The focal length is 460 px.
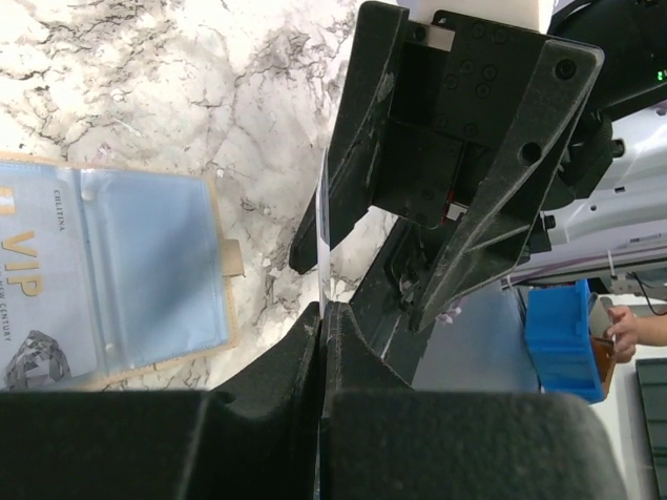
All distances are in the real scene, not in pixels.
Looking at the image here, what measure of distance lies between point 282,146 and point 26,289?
0.213m

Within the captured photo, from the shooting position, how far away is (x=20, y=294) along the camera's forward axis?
0.610ft

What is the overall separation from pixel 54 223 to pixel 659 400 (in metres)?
2.807

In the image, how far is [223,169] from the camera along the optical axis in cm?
30.0

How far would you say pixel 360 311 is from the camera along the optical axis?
1.345 feet

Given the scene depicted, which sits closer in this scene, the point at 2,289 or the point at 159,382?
the point at 2,289

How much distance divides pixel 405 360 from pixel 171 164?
11.81 inches

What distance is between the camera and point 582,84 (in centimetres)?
16.6

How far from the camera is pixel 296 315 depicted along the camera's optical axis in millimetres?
334

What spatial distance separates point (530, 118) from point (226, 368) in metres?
0.209

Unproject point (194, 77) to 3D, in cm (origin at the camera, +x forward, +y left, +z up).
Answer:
(29.3, 8.8, 11.0)

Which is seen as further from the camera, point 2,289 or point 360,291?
point 360,291

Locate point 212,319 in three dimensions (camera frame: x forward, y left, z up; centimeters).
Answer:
(26.0, 6.8, -4.0)

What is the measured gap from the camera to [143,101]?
0.258 metres

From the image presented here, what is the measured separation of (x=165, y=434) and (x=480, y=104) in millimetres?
203

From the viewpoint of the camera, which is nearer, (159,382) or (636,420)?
(159,382)

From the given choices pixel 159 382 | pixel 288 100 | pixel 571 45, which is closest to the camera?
pixel 571 45

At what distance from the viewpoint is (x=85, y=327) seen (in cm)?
20.2

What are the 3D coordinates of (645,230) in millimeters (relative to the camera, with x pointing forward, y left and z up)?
(698, -493, 31)

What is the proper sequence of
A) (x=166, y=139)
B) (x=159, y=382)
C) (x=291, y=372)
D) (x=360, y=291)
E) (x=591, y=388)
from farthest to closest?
1. (x=591, y=388)
2. (x=360, y=291)
3. (x=166, y=139)
4. (x=159, y=382)
5. (x=291, y=372)

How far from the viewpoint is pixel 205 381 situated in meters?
0.256

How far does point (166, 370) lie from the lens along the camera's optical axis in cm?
23.8
